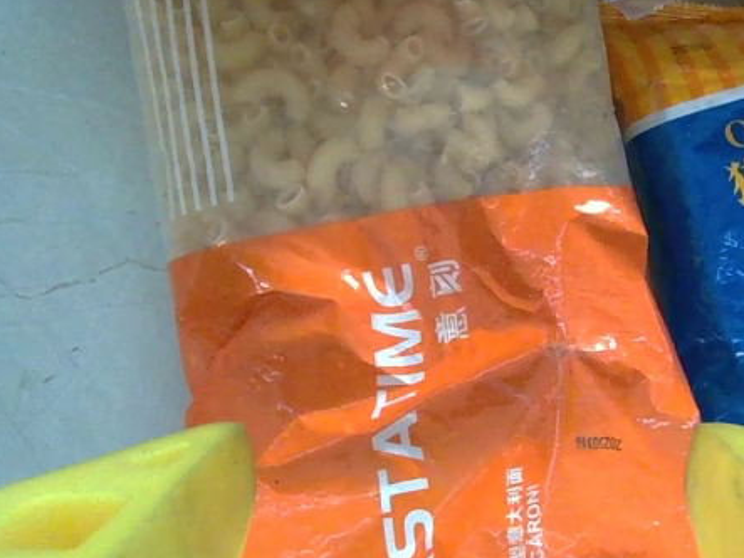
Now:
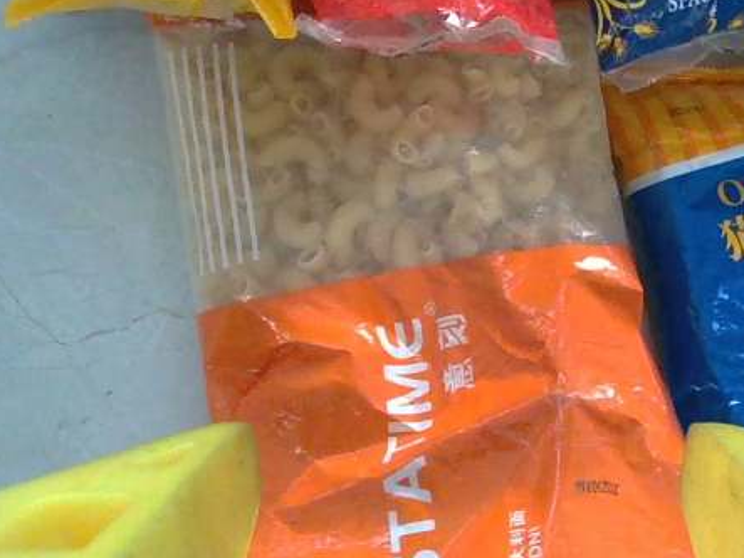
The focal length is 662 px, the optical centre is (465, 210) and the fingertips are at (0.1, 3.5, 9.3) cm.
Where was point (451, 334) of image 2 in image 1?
[443, 281]
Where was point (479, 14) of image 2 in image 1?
out of view
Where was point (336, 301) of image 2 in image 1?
[319, 246]
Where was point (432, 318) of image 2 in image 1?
[423, 264]
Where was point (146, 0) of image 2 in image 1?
out of view
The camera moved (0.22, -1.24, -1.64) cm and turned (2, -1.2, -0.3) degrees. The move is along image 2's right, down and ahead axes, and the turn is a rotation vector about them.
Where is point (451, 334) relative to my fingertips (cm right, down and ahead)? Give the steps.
In image 1: (443, 281)
Lens distortion: small
Corrected for the turn = (443, 281) rotated by (-2, 1.2, 0.3) degrees = (456, 304)
Disparity in y = 304 - 334 = -30 px
Pixels from centre = 304 - 210 = 94 px
Depth = (focal length × move down - pixels from centre × move ahead) / disparity = (662 × (-1.24) - 94 × (-1.64)) / (-30) = (-820.88 - (-154.16)) / (-30) = -666.72 / (-30) = 22.2 cm
Right of the camera = (x - centre x) × depth / focal length = (451 - 465) × 22.2 / 662 = -0.5 cm
Down from the camera = (y - centre y) × depth / focal length = (334 - 210) × 22.2 / 662 = 4.2 cm
Offset = (right, down, depth) - fingertips = (-0.5, 4.2, 22.2) - (0.1, 3.5, 9.3) = (-0.6, 0.7, 12.9) cm
Is that point where the fingertips would close? no
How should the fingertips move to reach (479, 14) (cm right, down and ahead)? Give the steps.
In image 1: out of view, so can't triangulate
Estimated depth ≈ 20.2 cm
Right of the camera = (x - centre x) × depth / focal length = (479 - 465) × 20.2 / 662 = 0.4 cm
Down from the camera = (y - centre y) × depth / focal length = (14 - 210) × 20.2 / 662 = -6.0 cm
Offset = (right, down, depth) - fingertips = (0.4, -6.0, 20.2) - (0.1, 3.5, 9.3) = (0.3, -9.5, 10.9) cm
Is that point where the fingertips would close? no
